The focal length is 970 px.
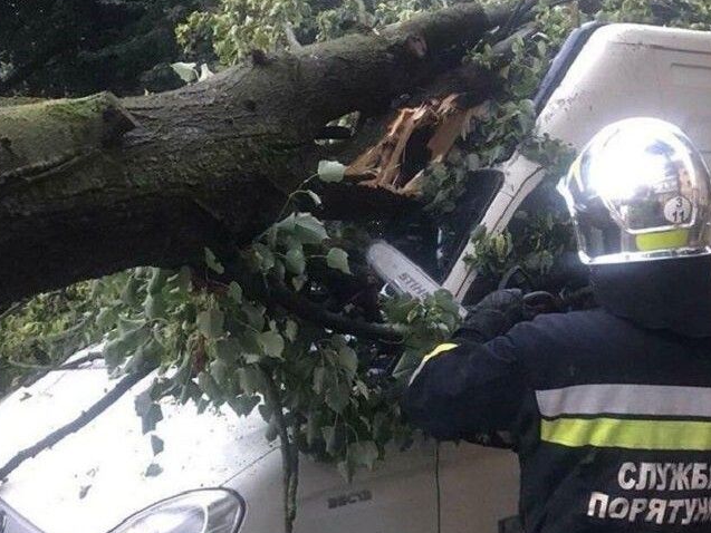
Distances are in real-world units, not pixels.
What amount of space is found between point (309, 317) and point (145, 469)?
2.07 feet

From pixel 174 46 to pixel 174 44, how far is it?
2 cm

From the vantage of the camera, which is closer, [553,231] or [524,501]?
[524,501]

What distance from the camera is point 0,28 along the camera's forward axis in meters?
10.5

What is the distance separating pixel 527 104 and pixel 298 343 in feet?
4.07

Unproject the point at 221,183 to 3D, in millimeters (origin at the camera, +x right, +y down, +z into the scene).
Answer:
(-325, -202, 2359)

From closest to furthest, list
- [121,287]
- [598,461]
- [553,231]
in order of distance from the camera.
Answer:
[598,461] → [121,287] → [553,231]

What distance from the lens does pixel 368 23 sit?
3831 mm

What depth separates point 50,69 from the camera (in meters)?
10.7

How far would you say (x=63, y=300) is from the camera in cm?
372

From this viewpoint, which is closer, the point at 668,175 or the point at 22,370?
the point at 668,175

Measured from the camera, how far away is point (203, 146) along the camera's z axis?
2381mm

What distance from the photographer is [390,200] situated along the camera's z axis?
314 centimetres

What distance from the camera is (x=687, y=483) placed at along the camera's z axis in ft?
7.41

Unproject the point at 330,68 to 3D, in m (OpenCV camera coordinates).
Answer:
(-0.08, -0.63, 3.09)

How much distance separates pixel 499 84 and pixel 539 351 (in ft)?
5.21

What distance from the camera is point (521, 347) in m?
2.21

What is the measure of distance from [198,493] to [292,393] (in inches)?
14.3

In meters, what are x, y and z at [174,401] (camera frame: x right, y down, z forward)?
(-0.51, 0.38, 2.75)

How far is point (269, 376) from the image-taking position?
2605mm

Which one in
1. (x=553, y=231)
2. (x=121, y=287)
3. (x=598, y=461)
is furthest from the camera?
(x=553, y=231)

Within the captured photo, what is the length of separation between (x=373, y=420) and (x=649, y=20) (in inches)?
94.9

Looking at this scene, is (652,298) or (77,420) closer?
(652,298)
